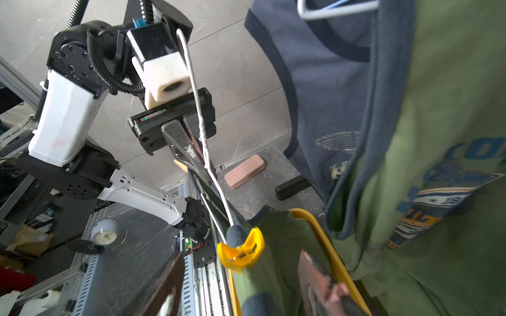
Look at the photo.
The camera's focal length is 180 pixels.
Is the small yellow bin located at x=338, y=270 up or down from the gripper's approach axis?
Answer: down
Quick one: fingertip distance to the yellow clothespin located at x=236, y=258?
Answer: 25 mm
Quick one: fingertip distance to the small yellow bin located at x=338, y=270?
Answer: 396 mm
